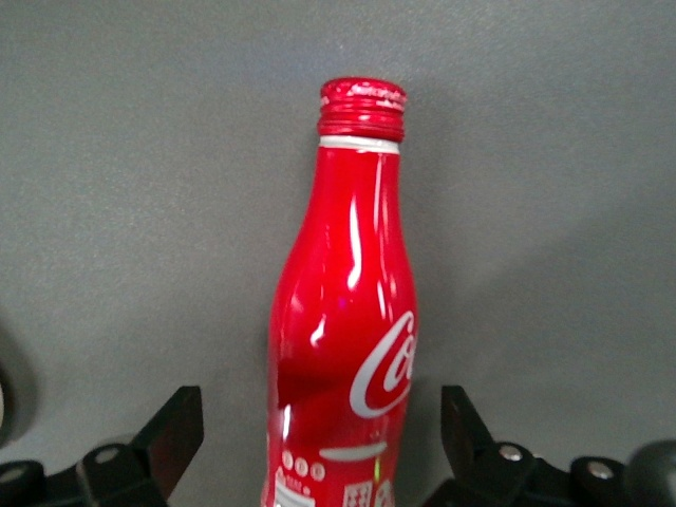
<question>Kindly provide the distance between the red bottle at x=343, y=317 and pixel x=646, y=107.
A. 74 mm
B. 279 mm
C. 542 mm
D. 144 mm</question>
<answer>D</answer>
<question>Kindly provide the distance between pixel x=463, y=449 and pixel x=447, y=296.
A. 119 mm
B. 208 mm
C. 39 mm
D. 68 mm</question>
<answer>D</answer>
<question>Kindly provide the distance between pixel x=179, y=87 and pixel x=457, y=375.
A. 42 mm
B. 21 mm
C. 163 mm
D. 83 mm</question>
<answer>C</answer>
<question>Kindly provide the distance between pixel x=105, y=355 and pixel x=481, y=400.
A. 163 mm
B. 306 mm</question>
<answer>A</answer>
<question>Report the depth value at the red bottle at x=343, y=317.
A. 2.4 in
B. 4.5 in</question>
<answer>B</answer>
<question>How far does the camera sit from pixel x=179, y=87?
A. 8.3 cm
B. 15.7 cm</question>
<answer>B</answer>
